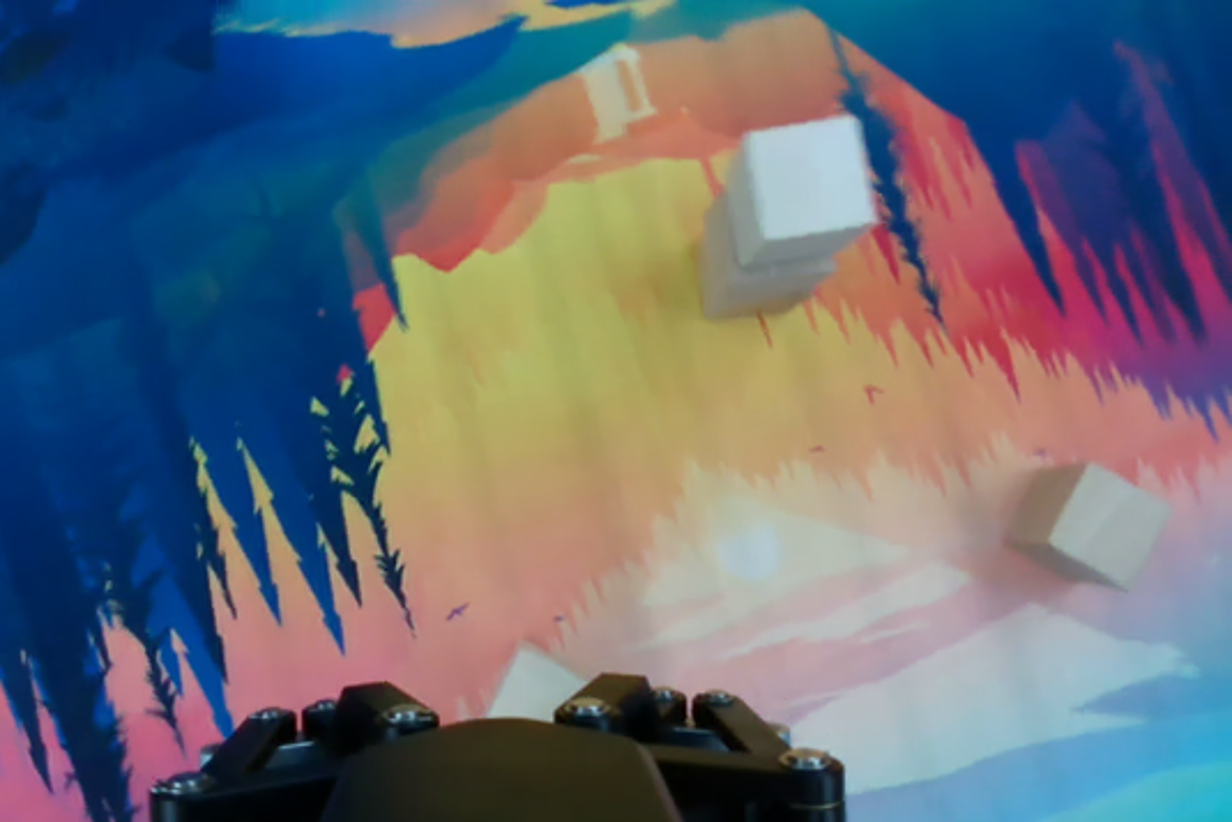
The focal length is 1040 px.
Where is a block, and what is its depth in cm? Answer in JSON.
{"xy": [1090, 519], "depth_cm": 32.4}
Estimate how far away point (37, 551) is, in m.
0.357
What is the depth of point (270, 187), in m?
0.367
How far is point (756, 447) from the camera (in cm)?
35.4
